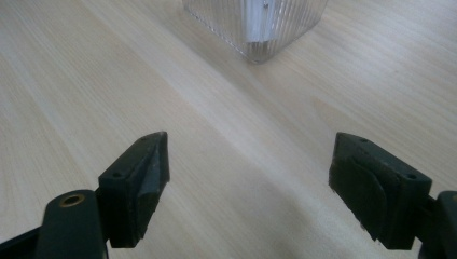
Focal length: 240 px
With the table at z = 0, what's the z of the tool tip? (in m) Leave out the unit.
0.038
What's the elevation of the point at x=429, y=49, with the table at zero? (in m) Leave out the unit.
0.000
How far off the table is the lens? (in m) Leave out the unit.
0.143
